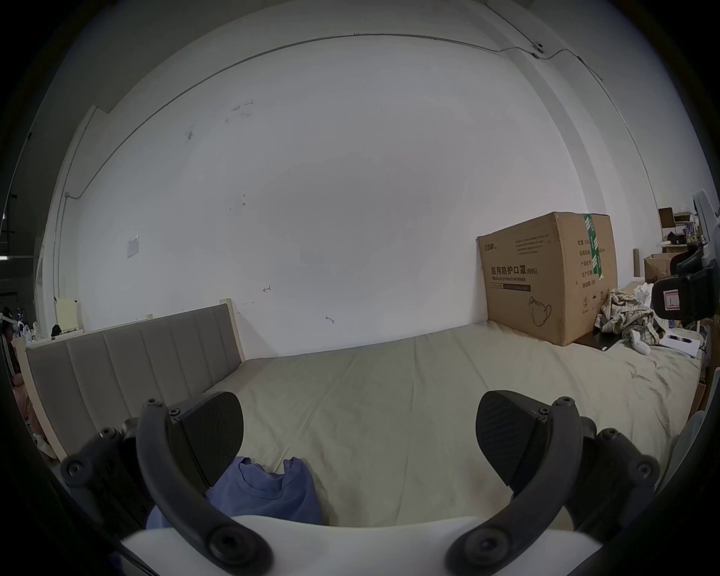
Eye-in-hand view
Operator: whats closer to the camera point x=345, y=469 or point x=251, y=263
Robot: point x=345, y=469
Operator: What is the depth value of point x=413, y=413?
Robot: about 47.4 cm
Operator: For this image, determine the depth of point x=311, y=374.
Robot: about 83.6 cm
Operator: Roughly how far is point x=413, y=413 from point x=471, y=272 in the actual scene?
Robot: about 94.4 cm
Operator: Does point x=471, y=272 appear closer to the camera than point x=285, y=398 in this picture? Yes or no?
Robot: no
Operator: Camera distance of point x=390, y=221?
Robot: about 113.0 cm
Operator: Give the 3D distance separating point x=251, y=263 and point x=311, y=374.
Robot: about 73.6 cm
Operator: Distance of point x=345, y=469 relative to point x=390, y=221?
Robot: about 110.8 cm
